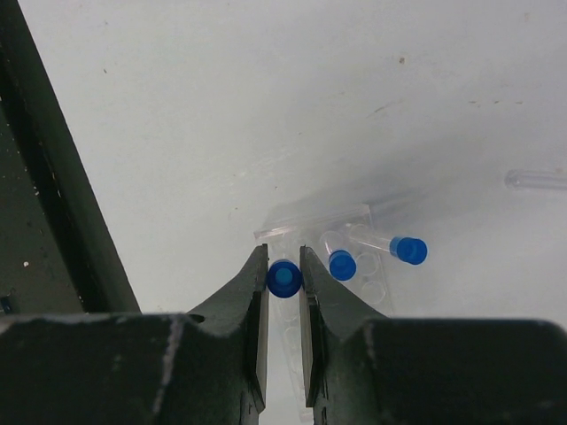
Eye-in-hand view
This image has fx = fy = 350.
Say whether the upright blue-capped tube seen at [283, 278] sits closer to the lens than the surface at [457, 283] does. Answer yes or no. Not visible? Then just say "NOT_FOUND". -> yes
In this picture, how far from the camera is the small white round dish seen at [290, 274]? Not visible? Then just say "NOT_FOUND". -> NOT_FOUND
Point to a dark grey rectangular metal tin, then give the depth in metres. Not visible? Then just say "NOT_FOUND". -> NOT_FOUND
